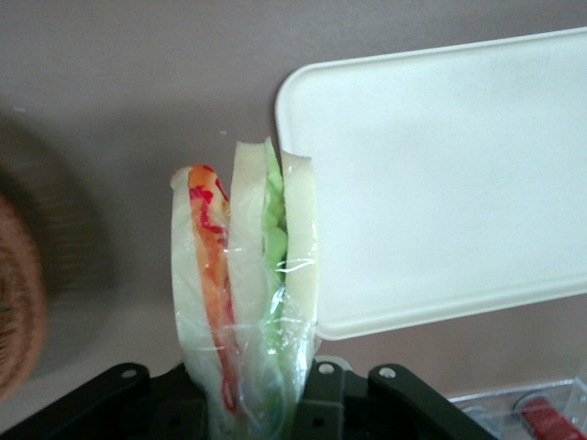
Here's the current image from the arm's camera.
| the sandwich at (243, 302)-to-spot at (170, 124) depth gap | 0.175 meters |
| depth of the spot at (360, 133) | 0.300 meters |
| the spot at (451, 366) distance to camera | 0.428 meters |
| range the spot at (448, 166) to the sandwich at (243, 302) | 0.277 meters |
